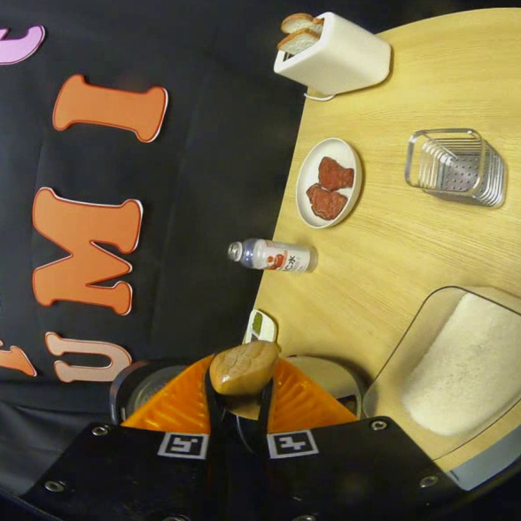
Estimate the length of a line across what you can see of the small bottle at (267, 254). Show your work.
Physical size ≈ 17.6 cm
Edge pixels: (227, 250), (315, 260)
Apparent size = √((315 − 227)² + (260 − 250)²) = 89 px
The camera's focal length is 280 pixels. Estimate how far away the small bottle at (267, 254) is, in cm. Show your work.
Depth = focal length × physical size ÷ apparent size = 280 × 17.6 ÷ 89 = 55.4 cm
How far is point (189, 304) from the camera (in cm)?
79.1
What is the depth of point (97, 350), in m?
0.757
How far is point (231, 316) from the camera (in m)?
0.849
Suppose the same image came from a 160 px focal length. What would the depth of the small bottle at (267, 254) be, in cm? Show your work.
Depth = focal length × physical size ÷ apparent size = 160 × 17.6 ÷ 89 = 31.6 cm
